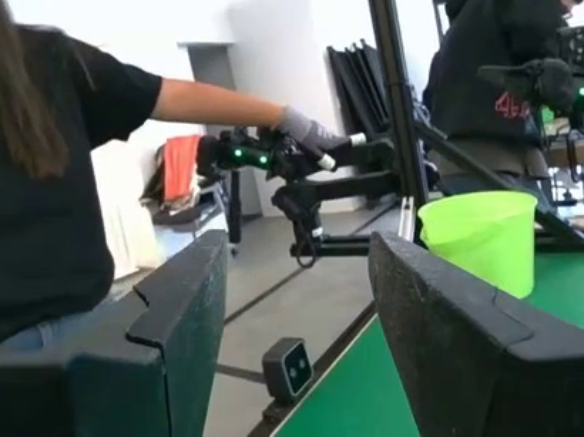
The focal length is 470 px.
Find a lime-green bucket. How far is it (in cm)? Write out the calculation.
Pixel: (499, 252)
Opposite edges: (424, 241), (533, 244)
Apparent size = √((533 − 424)² + (244 − 241)²) = 109 px
Physical size ≈ 12.9 cm
Depth = focal length × physical size / apparent size = 470 × 12.9 / 109 = 55.6 cm
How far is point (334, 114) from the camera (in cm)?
508.6
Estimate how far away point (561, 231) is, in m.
0.684
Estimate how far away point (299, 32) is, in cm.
506.1
